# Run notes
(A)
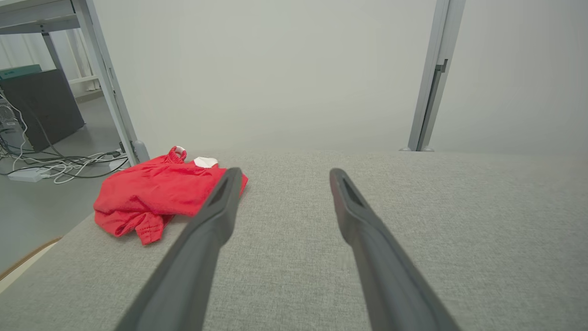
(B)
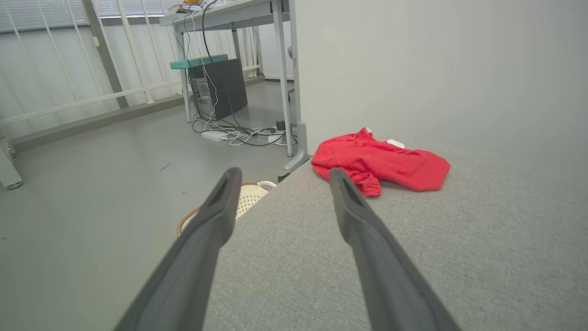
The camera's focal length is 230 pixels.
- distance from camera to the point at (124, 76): 227.7 cm
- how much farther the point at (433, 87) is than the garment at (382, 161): 32.9 cm
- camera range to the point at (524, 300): 18.9 cm
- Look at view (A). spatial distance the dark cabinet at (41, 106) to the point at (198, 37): 148.8 cm
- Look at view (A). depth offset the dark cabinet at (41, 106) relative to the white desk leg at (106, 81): 53.0 cm
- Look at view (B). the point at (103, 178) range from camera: 132.7 cm
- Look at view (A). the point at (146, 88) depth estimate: 75.3 cm
